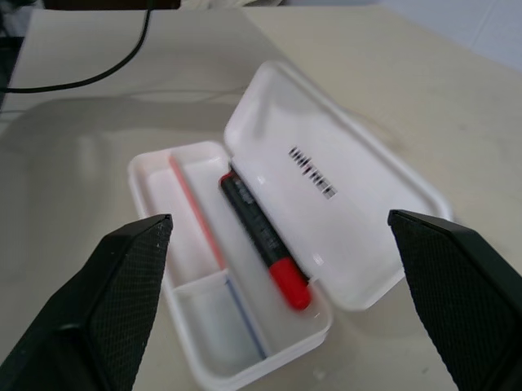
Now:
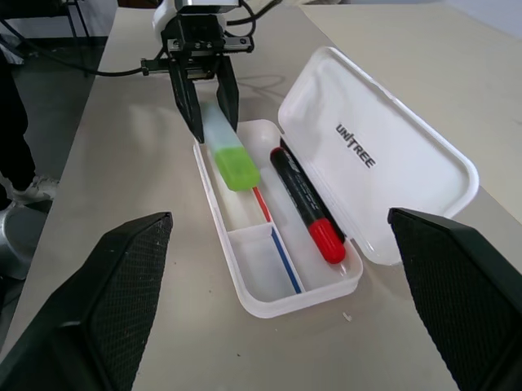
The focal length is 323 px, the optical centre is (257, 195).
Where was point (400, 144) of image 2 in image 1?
[361, 174]
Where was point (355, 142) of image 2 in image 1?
[310, 169]
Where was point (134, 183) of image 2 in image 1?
[58, 232]
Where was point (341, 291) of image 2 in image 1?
[311, 346]
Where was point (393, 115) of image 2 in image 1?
[351, 140]
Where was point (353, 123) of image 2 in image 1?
[308, 147]
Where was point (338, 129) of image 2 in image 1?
[292, 154]
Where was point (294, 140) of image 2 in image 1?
[245, 165]
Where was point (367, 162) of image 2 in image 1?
[325, 192]
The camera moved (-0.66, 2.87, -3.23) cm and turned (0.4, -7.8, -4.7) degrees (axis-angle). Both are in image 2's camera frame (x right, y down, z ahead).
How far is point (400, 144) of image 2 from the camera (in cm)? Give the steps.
Same point in image 1: (361, 174)
Lens distortion: small
Without the rotation = (361, 174) rotated by (-0.4, 7.8, 4.7) degrees = (413, 186)
Parallax in y = 186 − 144 = 42 px
Pixels from centre = 186 − 195 = -9 px
Depth = (focal length × move down − pixels from centre × move ahead) ÷ parallax = (323 × 2.87 − (-9) × (-3.23)) ÷ 42 = (927.01 − 29.07) ÷ 42 = 897.94 ÷ 42 = 21.4 cm
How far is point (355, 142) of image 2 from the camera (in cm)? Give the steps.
Same point in image 1: (310, 169)
Lens distortion: small
Without the rotation = (310, 169) rotated by (-0.4, 7.8, 4.7) degrees = (358, 177)
Parallax in y = 177 − 142 = 35 px
Pixels from centre = 177 − 195 = -18 px
Depth = (focal length × move down − pixels from centre × move ahead) ÷ parallax = (323 × 2.87 − (-18) × (-3.23)) ÷ 35 = (927.01 − 58.14) ÷ 35 = 868.87 ÷ 35 = 24.8 cm
